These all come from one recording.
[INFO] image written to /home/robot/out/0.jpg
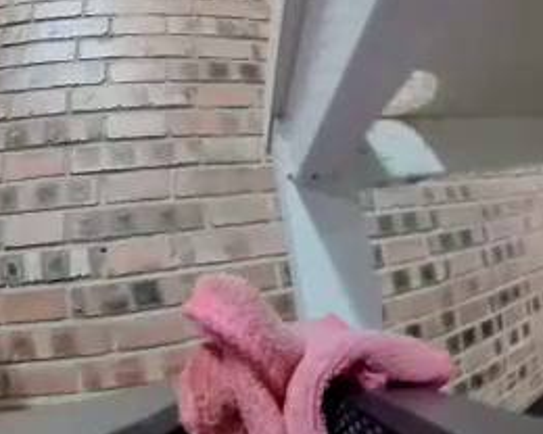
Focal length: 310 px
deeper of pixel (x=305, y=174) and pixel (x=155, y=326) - Pixel (x=155, y=326).
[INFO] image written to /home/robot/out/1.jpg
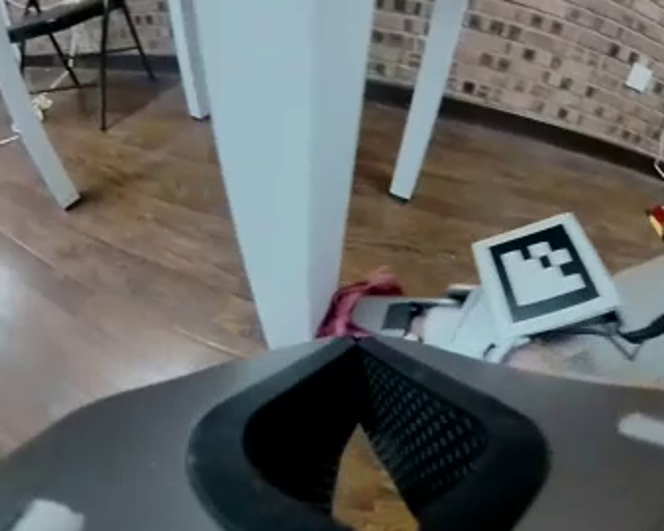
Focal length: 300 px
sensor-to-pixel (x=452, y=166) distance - 81cm.
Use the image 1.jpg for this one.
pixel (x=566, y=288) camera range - 13cm.
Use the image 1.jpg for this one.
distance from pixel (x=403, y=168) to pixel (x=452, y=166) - 27cm.
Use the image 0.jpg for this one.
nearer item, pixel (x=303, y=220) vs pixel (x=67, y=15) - Pixel (x=303, y=220).
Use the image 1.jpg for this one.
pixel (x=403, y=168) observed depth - 64cm.
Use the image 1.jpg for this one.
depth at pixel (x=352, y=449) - 41cm.
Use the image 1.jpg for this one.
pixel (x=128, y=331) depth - 49cm.
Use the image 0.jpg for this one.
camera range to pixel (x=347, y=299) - 19cm.
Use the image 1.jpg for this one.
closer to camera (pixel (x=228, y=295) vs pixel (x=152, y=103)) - Pixel (x=228, y=295).
